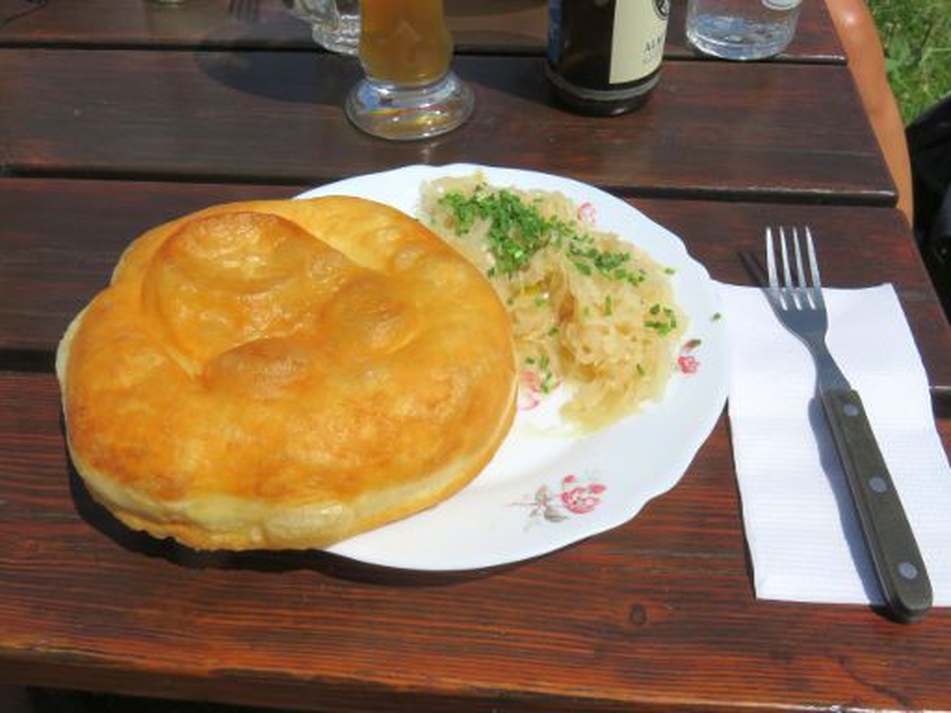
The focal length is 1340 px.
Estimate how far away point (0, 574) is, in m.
0.582
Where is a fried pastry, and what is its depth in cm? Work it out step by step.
Location: (286, 375)
Edges: (64, 405), (509, 342)
Apparent size = √((509 − 64)² + (405 − 342)²) = 449 px
Real size ≈ 18.9 cm
Distance from the camera = focal length × real size ÷ apparent size = 1340 × 18.9 ÷ 449 = 56.4 cm
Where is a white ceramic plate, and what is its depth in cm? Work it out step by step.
Location: (543, 461)
Edges: (502, 561), (643, 216)
Apparent size = √((643 − 502)² + (561 − 216)²) = 373 px
Real size ≈ 16.5 cm
Distance from the camera = focal length × real size ÷ apparent size = 1340 × 16.5 ÷ 373 = 59.3 cm
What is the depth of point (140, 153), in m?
0.817
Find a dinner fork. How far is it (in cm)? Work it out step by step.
Location: (851, 433)
Edges: (769, 229), (918, 615)
Apparent size = √((918 − 769)² + (615 − 229)²) = 414 px
Real size ≈ 18.3 cm
Distance from the camera = focal length × real size ÷ apparent size = 1340 × 18.3 ÷ 414 = 59.2 cm
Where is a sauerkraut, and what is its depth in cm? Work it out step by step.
Location: (565, 294)
Edges: (455, 179), (660, 396)
Apparent size = √((660 − 455)² + (396 − 179)²) = 299 px
Real size ≈ 15.0 cm
Distance from the camera = focal length × real size ÷ apparent size = 1340 × 15.0 ÷ 299 = 67.2 cm
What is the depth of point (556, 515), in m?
0.572
